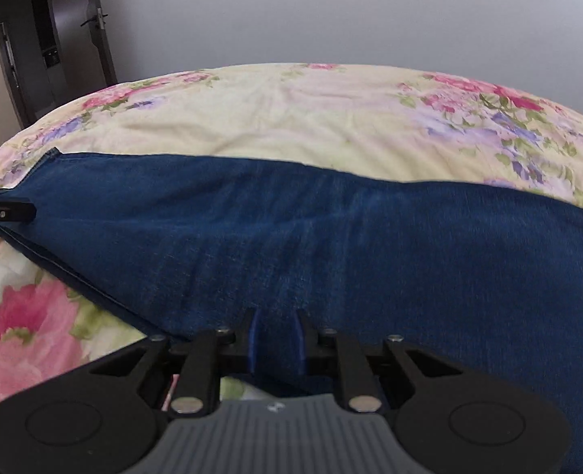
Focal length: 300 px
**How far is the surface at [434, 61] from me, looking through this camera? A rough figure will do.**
That's 52 in.

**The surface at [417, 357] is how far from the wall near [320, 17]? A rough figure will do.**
Around 70 in.

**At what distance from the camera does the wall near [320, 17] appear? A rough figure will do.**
Close to 53 in.

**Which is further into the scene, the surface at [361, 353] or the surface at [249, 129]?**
Looks like the surface at [249, 129].

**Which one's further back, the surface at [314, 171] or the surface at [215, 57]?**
I think the surface at [215, 57].

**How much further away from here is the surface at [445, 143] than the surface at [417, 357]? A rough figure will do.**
9 in more distance.

